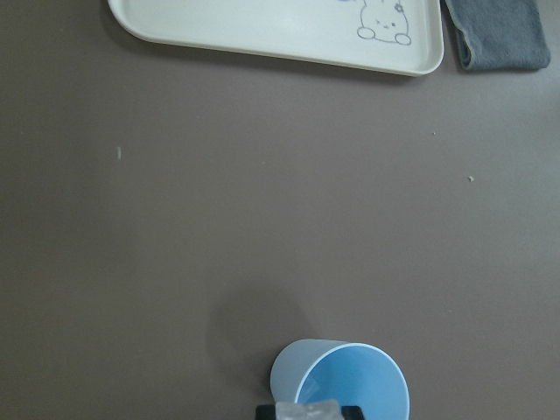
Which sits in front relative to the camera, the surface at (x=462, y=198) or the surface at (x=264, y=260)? The surface at (x=264, y=260), I think.
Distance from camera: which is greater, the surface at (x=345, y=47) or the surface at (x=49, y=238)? Probably the surface at (x=345, y=47).
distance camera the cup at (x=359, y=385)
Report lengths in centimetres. Depth: 29.0 centimetres.
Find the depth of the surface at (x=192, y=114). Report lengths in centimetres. Approximately 32.0 centimetres.
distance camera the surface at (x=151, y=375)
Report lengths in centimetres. Around 28.3 centimetres.
